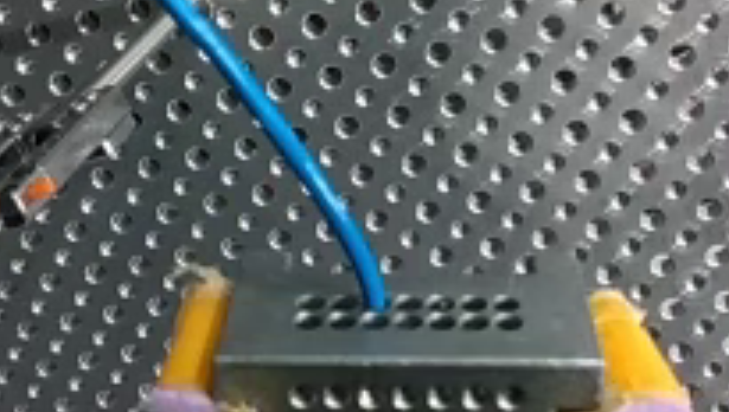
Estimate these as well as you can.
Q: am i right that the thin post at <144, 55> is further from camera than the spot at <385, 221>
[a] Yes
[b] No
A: b
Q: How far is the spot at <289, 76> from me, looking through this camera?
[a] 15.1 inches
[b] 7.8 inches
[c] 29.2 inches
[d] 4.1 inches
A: a
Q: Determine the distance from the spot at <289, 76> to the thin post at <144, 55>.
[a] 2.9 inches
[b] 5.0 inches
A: a
